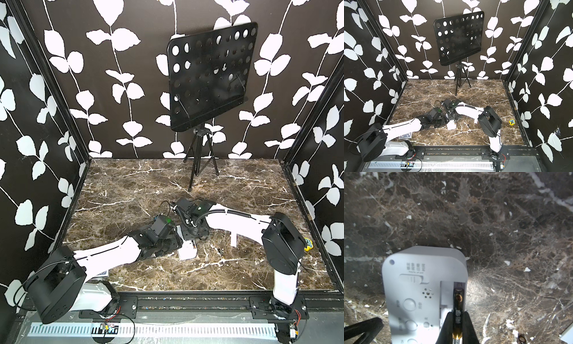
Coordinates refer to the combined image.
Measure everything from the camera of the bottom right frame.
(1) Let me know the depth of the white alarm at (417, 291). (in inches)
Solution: 3.3 inches
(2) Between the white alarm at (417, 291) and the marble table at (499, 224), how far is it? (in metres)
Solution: 0.111 metres
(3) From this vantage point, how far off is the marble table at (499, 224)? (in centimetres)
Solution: 11.6 centimetres
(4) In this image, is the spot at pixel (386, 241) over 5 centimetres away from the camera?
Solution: yes
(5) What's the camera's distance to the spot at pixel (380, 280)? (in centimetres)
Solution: 13.5 centimetres
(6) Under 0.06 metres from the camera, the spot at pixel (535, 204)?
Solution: no
